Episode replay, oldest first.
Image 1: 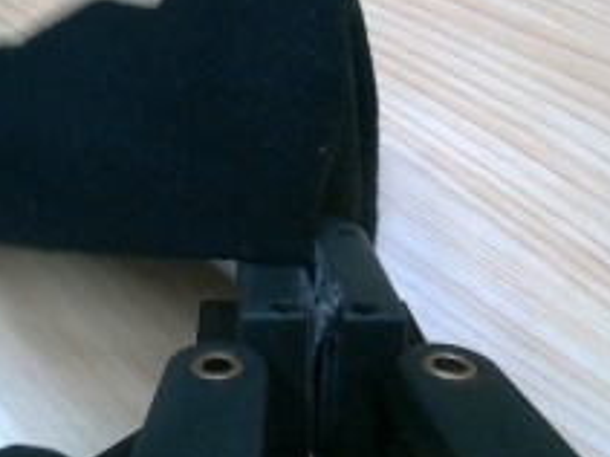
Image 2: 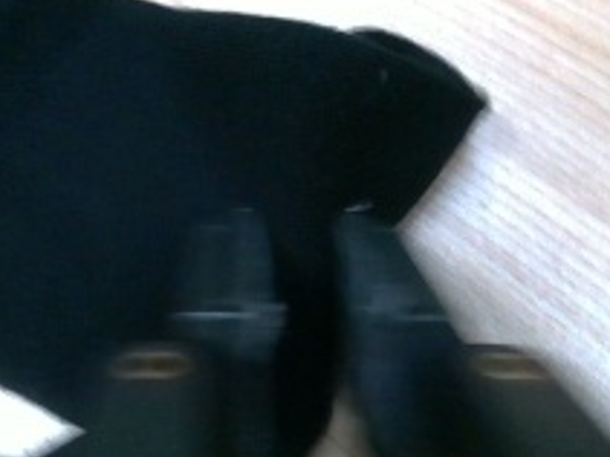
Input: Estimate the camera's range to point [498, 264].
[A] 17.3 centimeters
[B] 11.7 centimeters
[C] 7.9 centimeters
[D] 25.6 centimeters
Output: B
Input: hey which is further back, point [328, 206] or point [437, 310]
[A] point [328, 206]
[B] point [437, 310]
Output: A
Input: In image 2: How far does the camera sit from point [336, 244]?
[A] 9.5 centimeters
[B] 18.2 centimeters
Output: A
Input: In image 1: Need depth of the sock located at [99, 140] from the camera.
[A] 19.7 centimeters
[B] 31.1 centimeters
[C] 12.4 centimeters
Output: C
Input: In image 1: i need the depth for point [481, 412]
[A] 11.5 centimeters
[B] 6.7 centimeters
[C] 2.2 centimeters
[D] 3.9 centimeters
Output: B
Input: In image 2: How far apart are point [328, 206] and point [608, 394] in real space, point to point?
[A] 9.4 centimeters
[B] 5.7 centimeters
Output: B
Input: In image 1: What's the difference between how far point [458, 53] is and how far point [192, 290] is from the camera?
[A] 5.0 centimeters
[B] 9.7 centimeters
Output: A
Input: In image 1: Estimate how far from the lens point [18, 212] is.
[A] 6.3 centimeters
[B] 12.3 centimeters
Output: B
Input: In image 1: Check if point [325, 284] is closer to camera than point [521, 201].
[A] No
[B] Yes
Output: B
